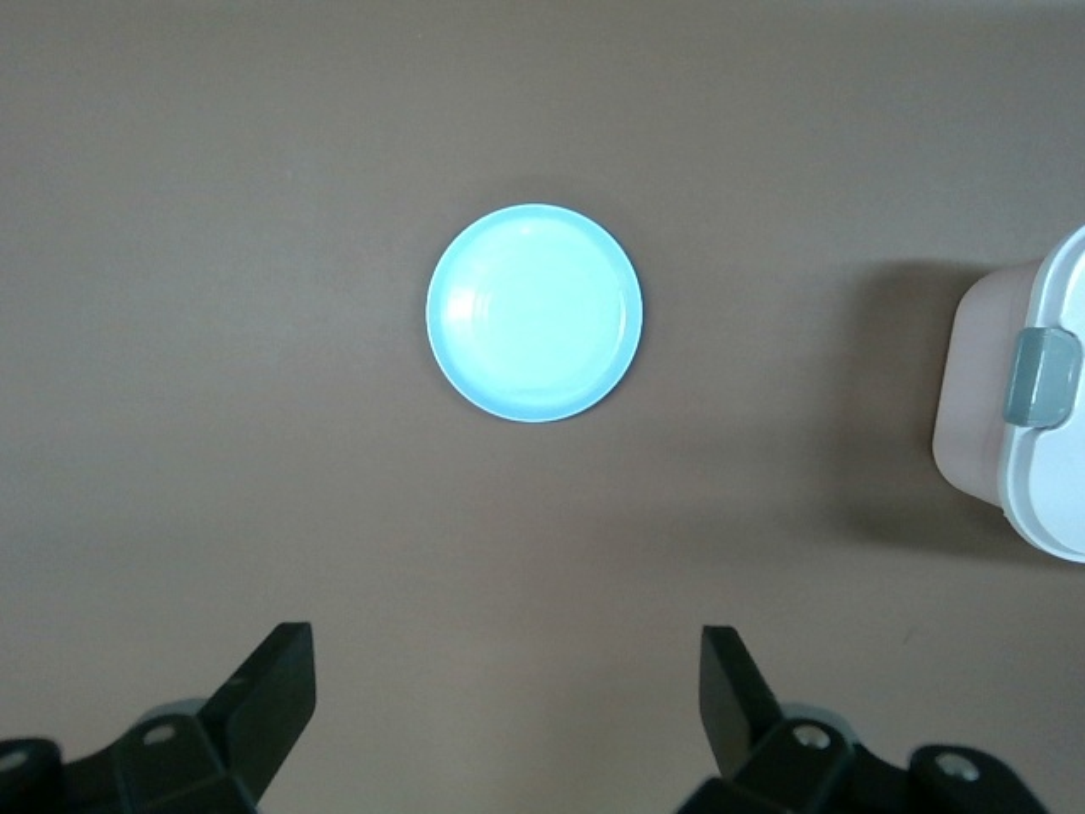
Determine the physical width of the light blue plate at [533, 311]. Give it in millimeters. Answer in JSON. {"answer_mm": 184}
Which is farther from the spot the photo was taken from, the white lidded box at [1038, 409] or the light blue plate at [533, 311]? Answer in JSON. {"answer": "light blue plate"}
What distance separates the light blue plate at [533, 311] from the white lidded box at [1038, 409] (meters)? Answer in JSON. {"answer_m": 0.378}
